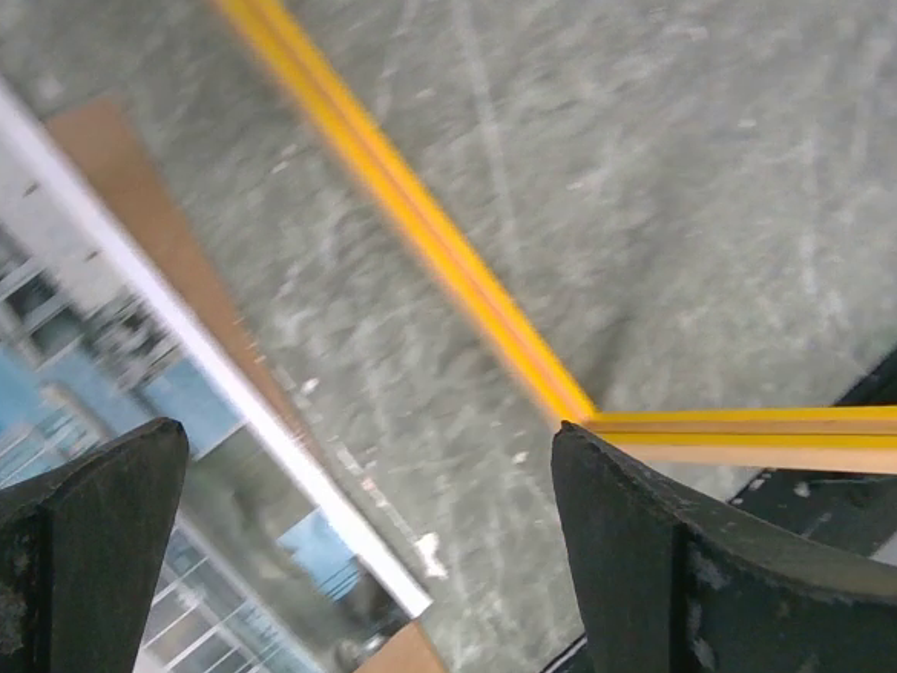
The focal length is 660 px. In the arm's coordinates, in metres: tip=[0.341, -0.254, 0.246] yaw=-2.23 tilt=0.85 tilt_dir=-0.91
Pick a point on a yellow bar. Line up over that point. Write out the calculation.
Yellow bar: at (540, 380)
Where the gripper would land: (268, 356)
Gap right in the image ~ 0.166 m
Gap up in the image ~ -0.017 m
Image right, in the arm's axes = (cos(yaw), sin(yaw)) = (cos(-2.23), sin(-2.23)) = (-0.612, -0.790)
Image up, in the arm's axes = (-sin(yaw), cos(yaw)) = (0.790, -0.612)
Move = gap right * image right + gap up * image up = 0.166 * (-0.612, -0.790) + (-0.017) * (0.790, -0.612) = (-0.115, -0.121) m
New position = tip + move = (0.341, -0.254) + (-0.115, -0.121) = (0.226, -0.375) m
Length of the move = sqrt((-0.115)**2 + (-0.121)**2) = 0.167 m
Lined up before the move (within 0.02 m)? 0.167 >= 0.02, so no
